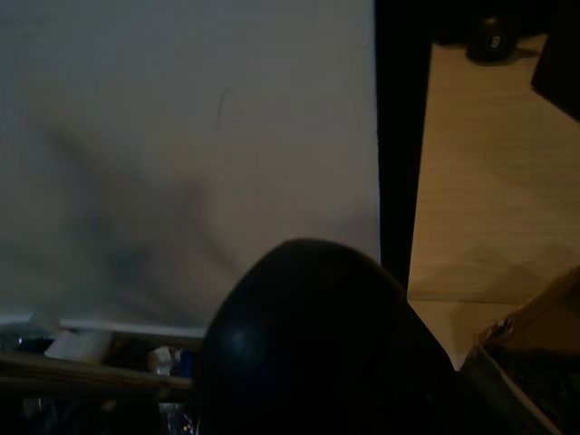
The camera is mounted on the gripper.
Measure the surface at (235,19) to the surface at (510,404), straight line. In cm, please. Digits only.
62
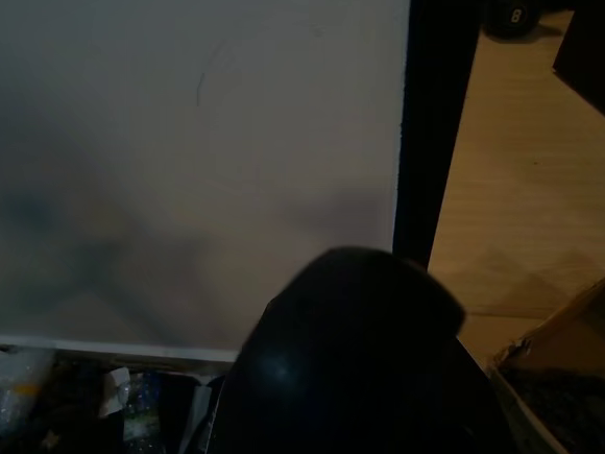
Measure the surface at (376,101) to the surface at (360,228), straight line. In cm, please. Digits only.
12
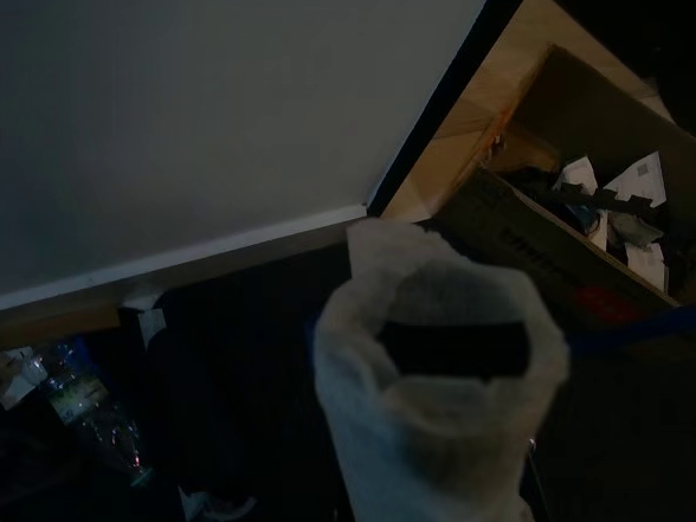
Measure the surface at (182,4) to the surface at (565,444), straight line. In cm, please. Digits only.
69
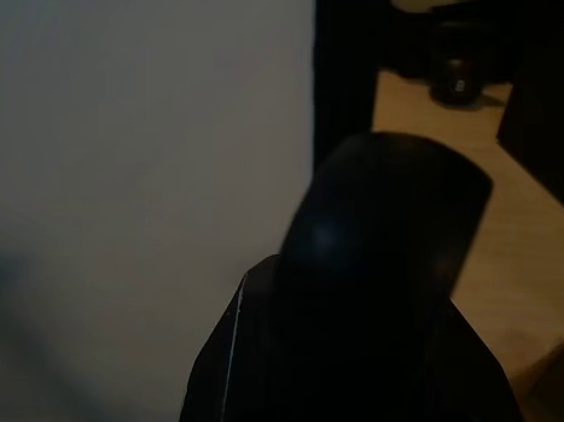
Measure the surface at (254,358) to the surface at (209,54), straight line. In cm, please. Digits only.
20
